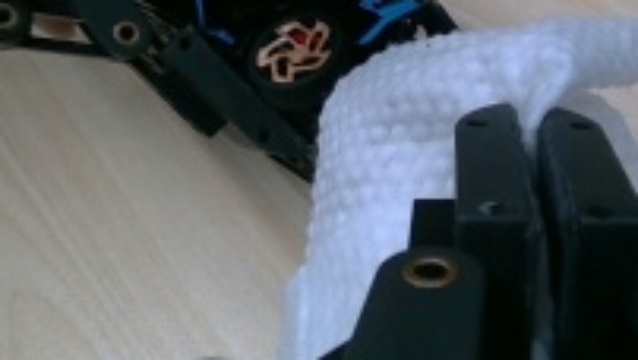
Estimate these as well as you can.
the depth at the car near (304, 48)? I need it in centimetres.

16 centimetres.

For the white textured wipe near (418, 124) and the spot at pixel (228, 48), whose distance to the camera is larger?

The spot at pixel (228, 48) sits farther back.

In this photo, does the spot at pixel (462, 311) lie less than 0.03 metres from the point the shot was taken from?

No

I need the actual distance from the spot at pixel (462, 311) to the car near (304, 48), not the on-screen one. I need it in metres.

It comes to 0.10 metres.

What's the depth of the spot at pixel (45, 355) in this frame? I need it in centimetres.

About 20 centimetres.

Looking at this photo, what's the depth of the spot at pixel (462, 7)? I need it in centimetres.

The depth is 23 centimetres.

